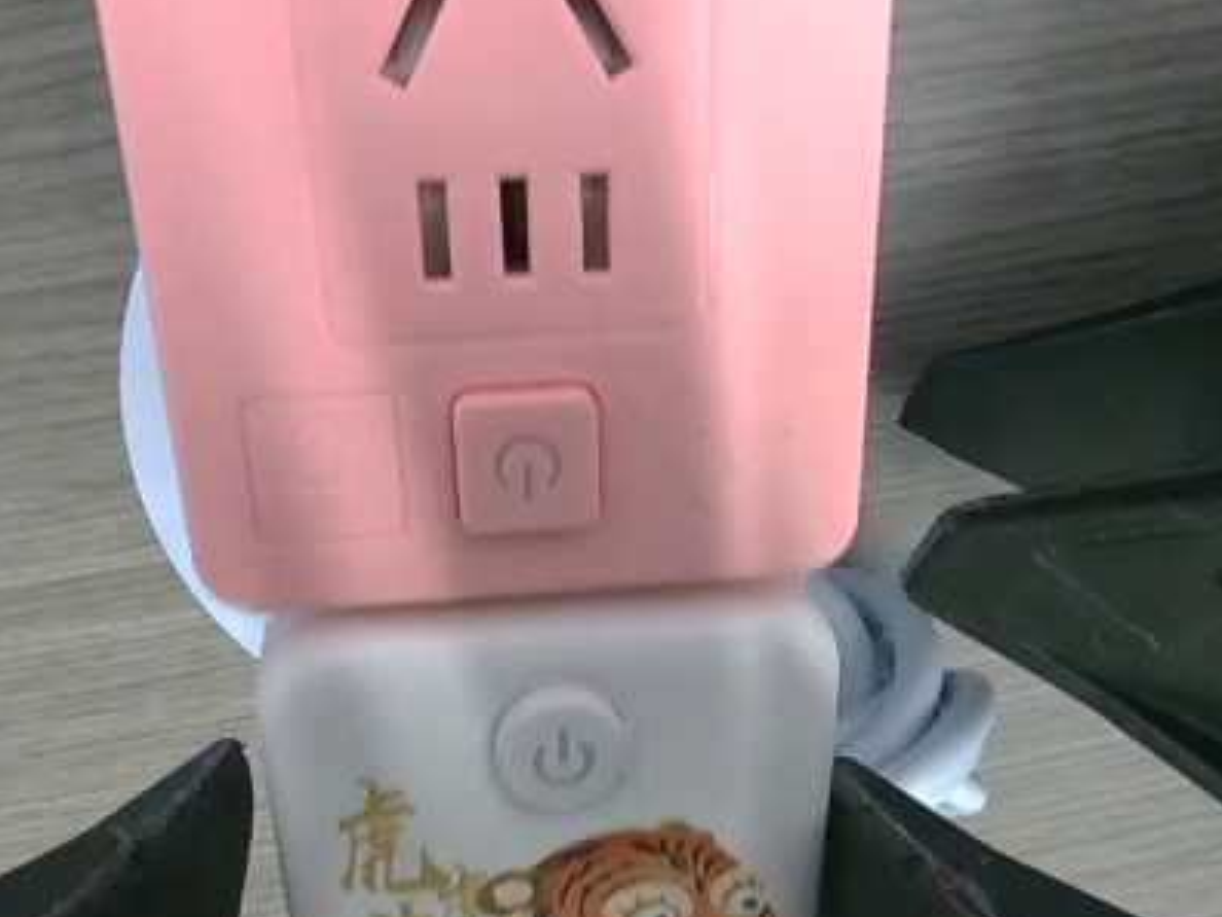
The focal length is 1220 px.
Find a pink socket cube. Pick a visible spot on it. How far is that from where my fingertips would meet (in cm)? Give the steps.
Where the fingertips would meet: at (537, 773), depth ~ 14.9 cm
Pink socket cube: at (504, 162), depth ~ 9.0 cm
Ahead = object depth - fingertip depth = 9.0 - 14.9 = -5.9 cm
Right of the fingertips ~ -0.1 cm
Down from the fingertips ~ -5.2 cm
Distance = sqrt(ahead**2 + right**2 + down**2) = sqrt((-5.9)**2 + (-0.1)**2 + (-5.2)**2) = 7.9 cm
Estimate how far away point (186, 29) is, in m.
0.085
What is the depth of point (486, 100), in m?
0.088
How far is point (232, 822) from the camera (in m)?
0.141
